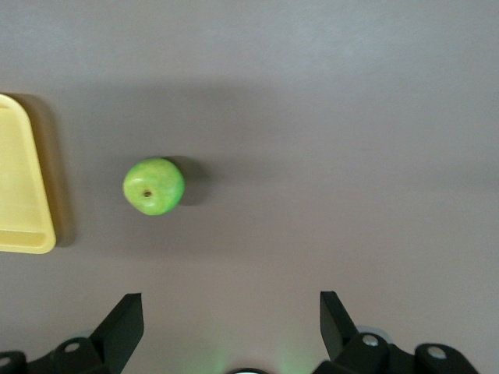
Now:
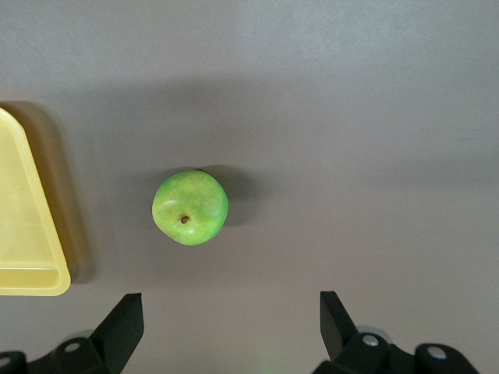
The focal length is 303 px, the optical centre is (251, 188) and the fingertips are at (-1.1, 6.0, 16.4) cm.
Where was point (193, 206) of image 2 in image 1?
[154, 184]
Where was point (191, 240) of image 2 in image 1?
[151, 211]
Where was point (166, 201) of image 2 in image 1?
[134, 179]
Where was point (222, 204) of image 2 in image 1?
[178, 184]
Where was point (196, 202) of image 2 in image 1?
[156, 181]
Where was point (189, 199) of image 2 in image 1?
[151, 178]
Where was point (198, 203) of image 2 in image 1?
[158, 182]
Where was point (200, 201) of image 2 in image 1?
[160, 180]
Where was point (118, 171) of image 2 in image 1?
[101, 154]
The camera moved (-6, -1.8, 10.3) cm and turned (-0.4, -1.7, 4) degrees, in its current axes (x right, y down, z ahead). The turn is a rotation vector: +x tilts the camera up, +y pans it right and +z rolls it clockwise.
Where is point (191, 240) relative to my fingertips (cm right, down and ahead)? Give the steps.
Match in image 1: (151, 211)
Lens distortion: small
With the camera's turn undone = (151, 211) rotated by (0.4, 1.7, -4) degrees = (163, 215)
Disparity in x = 163 - 191 = -28 px
Pixels from centre = 163 - 251 = -88 px
Depth = (focal length * move right - pixels from centre * move ahead) / disparity = (303 * (-6) - (-88) * 10.3) / (-28) = (-1818 - (-906.4)) / (-28) = -911.6 / (-28) = 32.6 cm
Right of the camera = (x - centre x) * depth / focal length = (191 - 251) * 32.6 / 303 = -6.5 cm
Down from the camera = (y - centre y) * depth / focal length = (240 - 188) * 32.6 / 303 = 5.6 cm
Offset = (right, down, depth) - fingertips = (-6.5, 5.6, 32.6) - (-1.1, 6.0, 16.4) = (-5.4, -0.4, 16.2) cm
Would the fingertips close on that exact spot? no
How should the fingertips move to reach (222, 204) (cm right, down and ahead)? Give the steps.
Match in image 1: (178, 184)
Lens distortion: small
With the camera's turn undone = (178, 184) rotated by (0.4, 1.7, -4) degrees = (187, 187)
Disparity in x = 187 - 222 = -35 px
Pixels from centre = 187 - 251 = -64 px
Depth = (focal length * move right - pixels from centre * move ahead) / disparity = (303 * (-6) - (-64) * 10.3) / (-35) = (-1818 - (-659.2)) / (-35) = -1158.8 / (-35) = 33.1 cm
Right of the camera = (x - centre x) * depth / focal length = (222 - 251) * 33.1 / 303 = -3.2 cm
Down from the camera = (y - centre y) * depth / focal length = (204 - 188) * 33.1 / 303 = 1.7 cm
Offset = (right, down, depth) - fingertips = (-3.2, 1.7, 33.1) - (-1.1, 6.0, 16.4) = (-2.1, -4.3, 16.7) cm
Would the fingertips close on that exact spot? no
